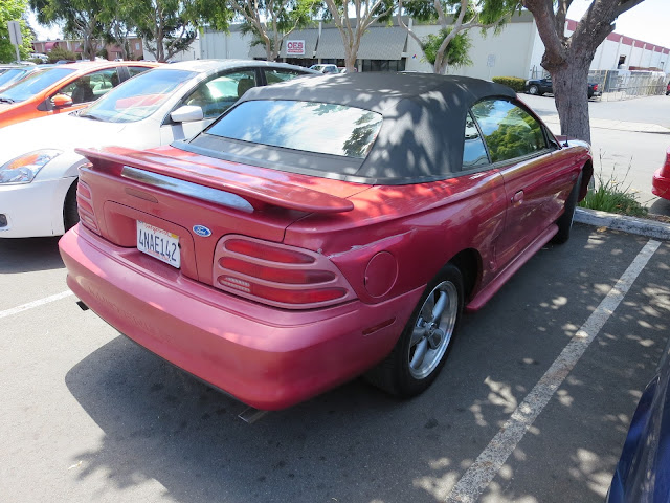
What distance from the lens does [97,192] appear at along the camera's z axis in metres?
2.71

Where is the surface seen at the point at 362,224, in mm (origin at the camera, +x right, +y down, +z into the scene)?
(114, -110, 2125)

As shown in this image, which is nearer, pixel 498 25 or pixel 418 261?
pixel 418 261

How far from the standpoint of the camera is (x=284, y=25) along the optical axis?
27.2 metres

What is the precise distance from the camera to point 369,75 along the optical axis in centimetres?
361

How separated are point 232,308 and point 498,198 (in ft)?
5.89

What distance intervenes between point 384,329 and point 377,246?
377 mm

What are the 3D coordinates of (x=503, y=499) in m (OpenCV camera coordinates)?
(0.72, 1.06, 2.21)

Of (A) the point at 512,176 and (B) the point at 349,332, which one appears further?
(A) the point at 512,176

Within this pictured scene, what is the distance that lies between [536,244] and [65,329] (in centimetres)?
354

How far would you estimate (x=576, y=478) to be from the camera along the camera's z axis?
2.33 meters

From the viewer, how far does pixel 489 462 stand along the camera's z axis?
2.41 metres

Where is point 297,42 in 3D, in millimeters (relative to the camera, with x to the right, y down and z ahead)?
(-3207, -18023, 44500)

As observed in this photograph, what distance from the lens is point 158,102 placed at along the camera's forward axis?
16.8ft

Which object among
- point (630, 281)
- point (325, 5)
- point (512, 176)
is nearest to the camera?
point (512, 176)

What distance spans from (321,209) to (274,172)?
0.78 metres

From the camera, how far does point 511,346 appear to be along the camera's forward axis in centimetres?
340

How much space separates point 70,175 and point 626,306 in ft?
15.4

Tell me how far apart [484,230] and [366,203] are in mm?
966

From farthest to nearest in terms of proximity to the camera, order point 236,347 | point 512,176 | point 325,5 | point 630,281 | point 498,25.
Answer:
point 325,5, point 498,25, point 630,281, point 512,176, point 236,347

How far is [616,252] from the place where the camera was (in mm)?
5137

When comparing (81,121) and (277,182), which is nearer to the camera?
(277,182)

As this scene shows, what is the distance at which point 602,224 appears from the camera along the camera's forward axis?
5.86 m
